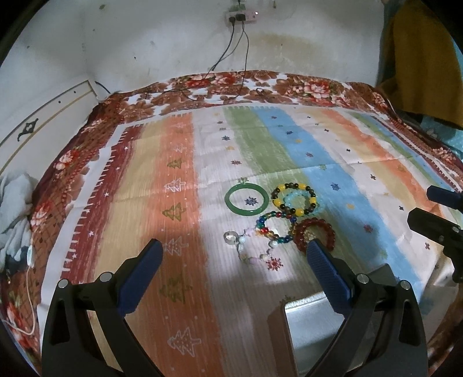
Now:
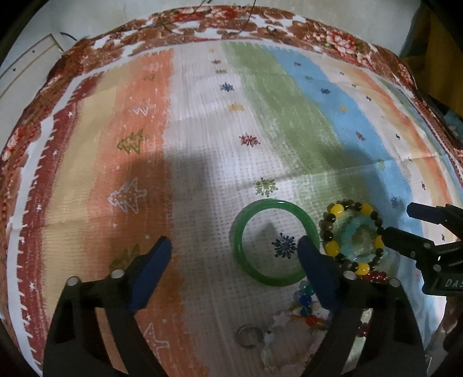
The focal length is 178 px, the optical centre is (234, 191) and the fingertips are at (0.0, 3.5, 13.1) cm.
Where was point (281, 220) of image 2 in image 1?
[250, 192]
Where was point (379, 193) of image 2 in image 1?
[319, 181]
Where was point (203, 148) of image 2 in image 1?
[213, 165]
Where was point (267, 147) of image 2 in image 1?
[245, 165]
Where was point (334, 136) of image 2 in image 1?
[288, 157]
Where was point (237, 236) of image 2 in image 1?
[228, 198]
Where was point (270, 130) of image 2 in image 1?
[247, 158]
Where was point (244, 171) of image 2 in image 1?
[232, 174]
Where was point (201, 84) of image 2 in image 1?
[210, 136]
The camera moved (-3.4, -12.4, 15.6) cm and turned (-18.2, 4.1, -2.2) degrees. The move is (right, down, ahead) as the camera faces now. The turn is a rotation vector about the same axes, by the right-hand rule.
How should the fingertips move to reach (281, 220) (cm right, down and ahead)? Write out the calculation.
In image 1: (250, 192)
Lens distortion: small
Without the rotation = (250, 192) rotated by (18.2, -4.1, 2.2) degrees = (239, 134)
Parallax in y = 134 - 220 = -86 px
Pixels from centre = 134 - 191 = -57 px
Depth = (focal length * move down - pixels from centre * move ahead) / parallax = (178 * (-12.4) - (-57) * 15.6) / (-86) = (-2207.2 - (-889.2)) / (-86) = -1318 / (-86) = 15.3 cm
Right of the camera: about 4.2 cm
Down from the camera: about 2.6 cm
From the fingertips = (right, down, depth) - fingertips = (4.2, 2.6, 15.3) - (0.0, 3.5, 13.1) = (4.2, -0.9, 2.2) cm
Between the fingers? no
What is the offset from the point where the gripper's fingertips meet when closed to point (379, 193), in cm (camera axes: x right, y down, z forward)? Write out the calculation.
In image 1: (319, 181)
Lens distortion: too large to triangulate
Estimated depth: about 17.4 cm
Right of the camera: about 18.9 cm
Down from the camera: about 0.3 cm
From the fingertips = (right, down, depth) - fingertips = (18.9, 0.3, 17.4) - (0.0, 3.5, 13.1) = (18.9, -3.2, 4.3) cm
Between the fingers? no
